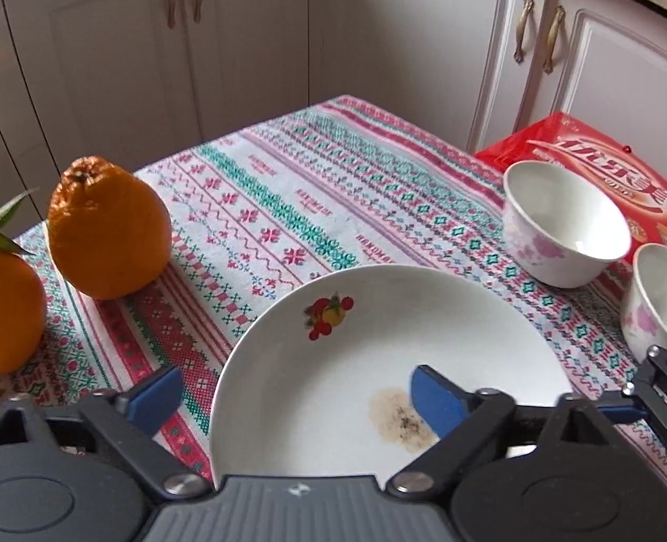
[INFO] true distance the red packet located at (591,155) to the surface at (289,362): 50.2 centimetres
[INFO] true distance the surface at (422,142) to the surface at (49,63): 71.9 centimetres
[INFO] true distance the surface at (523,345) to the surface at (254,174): 25.5 centimetres
